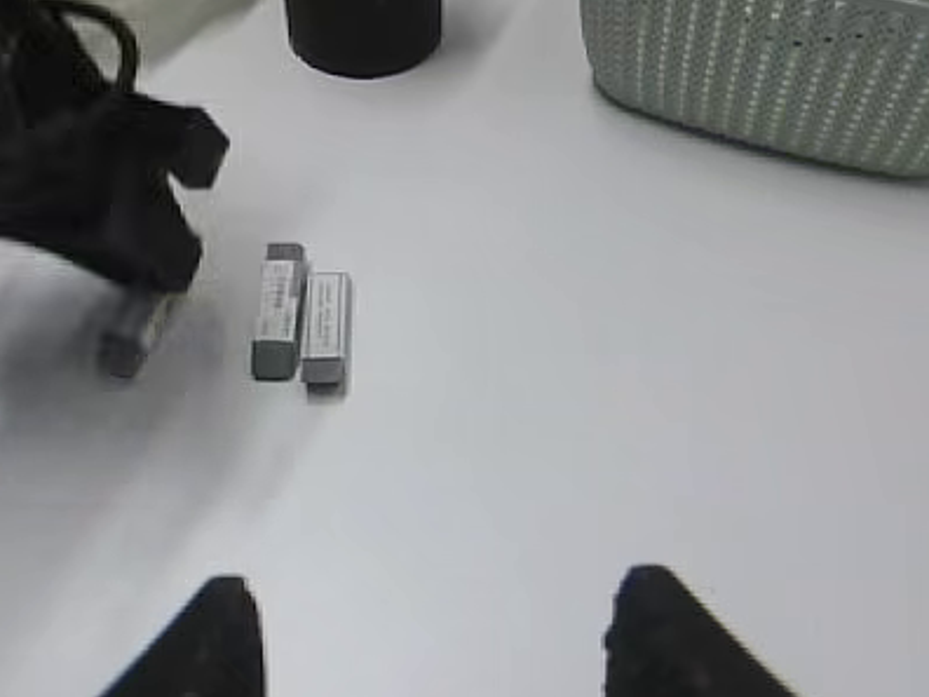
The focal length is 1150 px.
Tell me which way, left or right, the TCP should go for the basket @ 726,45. right
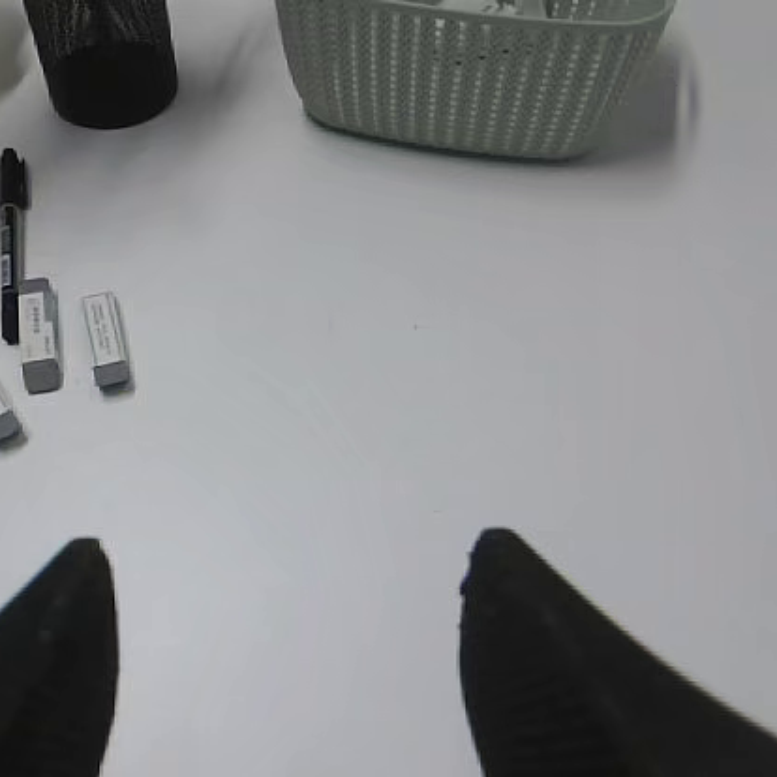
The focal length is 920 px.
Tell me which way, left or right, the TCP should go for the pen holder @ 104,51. left
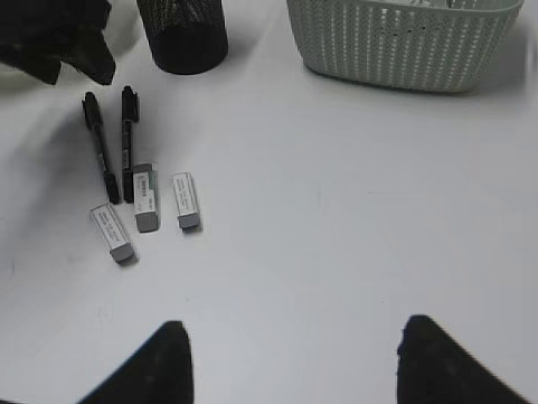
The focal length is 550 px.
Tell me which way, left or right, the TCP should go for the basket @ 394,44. right
